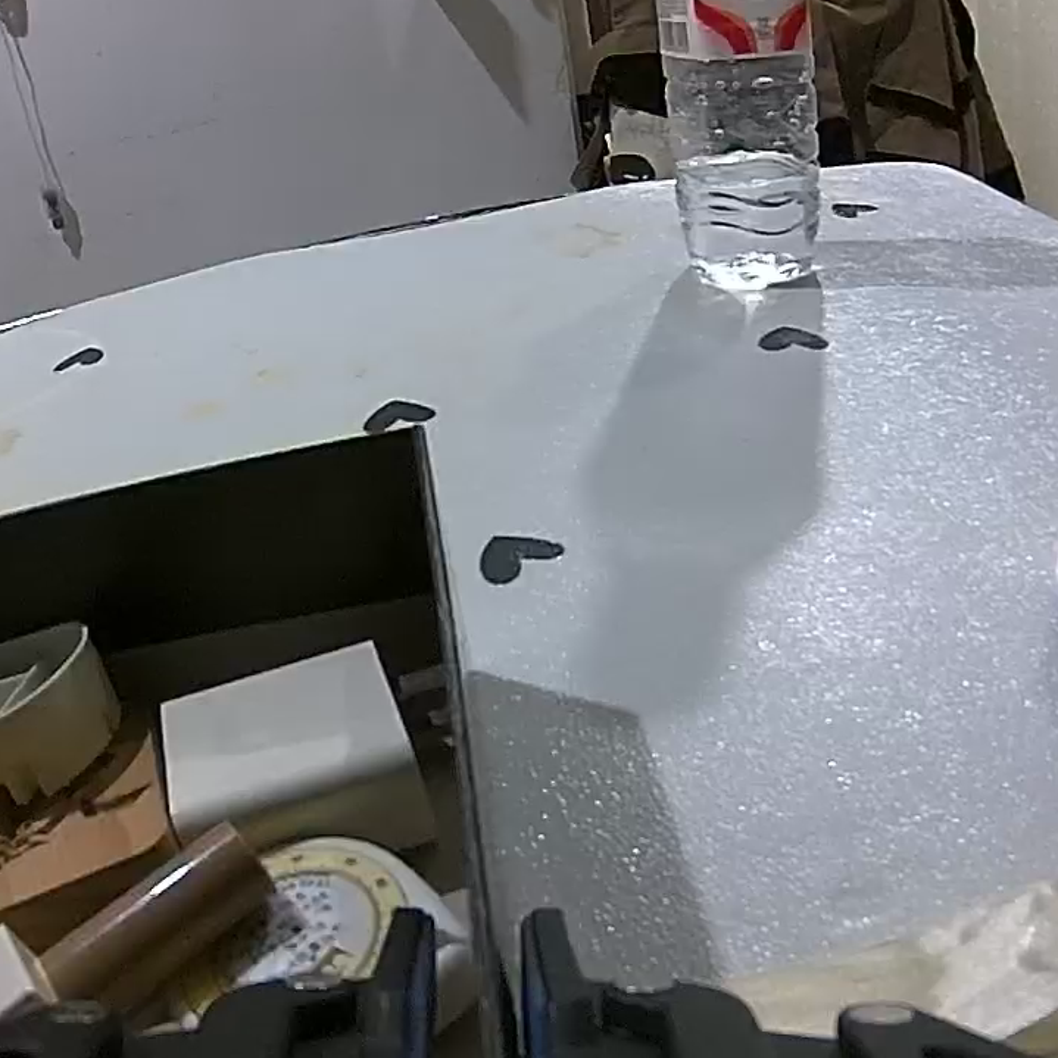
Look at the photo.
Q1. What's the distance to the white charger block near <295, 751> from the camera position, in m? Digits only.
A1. 0.219

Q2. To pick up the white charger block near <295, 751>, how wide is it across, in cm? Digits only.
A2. 5.0

